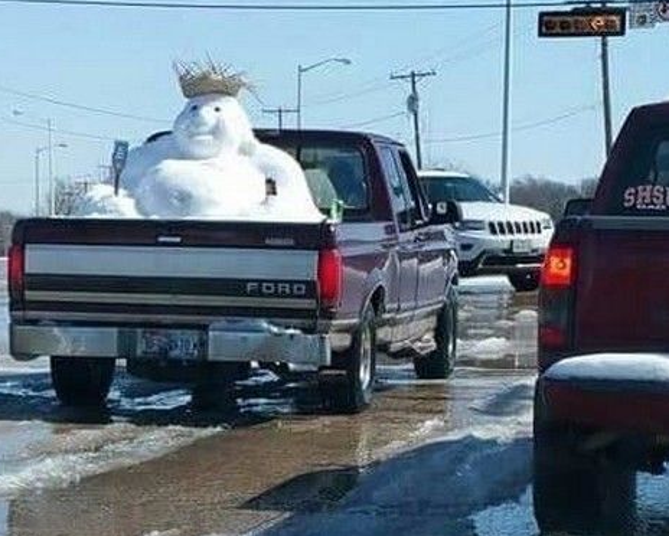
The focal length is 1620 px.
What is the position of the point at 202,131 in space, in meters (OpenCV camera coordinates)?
(-0.93, -0.96, 11.50)

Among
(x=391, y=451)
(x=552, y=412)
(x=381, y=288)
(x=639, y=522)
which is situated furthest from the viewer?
(x=381, y=288)

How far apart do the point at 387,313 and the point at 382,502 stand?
400 cm

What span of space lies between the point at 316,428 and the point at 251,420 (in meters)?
0.59

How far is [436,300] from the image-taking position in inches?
516

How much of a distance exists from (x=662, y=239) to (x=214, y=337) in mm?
4565

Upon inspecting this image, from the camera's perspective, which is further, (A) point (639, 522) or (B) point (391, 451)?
(B) point (391, 451)

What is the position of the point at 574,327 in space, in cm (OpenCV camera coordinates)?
(90, 22, 603)

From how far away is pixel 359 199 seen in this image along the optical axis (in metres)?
11.7

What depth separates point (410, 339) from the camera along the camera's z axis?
1232 centimetres

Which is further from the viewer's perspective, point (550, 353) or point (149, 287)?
point (149, 287)

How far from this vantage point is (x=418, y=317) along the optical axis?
12.6 m

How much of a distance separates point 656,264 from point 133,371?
623cm

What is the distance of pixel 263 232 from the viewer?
987 cm

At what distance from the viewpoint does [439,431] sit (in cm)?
988

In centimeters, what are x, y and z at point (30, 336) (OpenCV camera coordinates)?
(-192, 44, 1032)

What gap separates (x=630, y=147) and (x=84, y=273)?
15.4 ft

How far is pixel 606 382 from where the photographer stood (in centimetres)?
565

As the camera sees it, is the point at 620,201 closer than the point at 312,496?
Yes

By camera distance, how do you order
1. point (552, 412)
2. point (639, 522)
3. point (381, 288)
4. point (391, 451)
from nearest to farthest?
point (552, 412), point (639, 522), point (391, 451), point (381, 288)

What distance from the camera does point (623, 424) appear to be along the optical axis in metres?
5.68

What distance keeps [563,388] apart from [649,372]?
32 cm

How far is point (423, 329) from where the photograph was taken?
12850mm
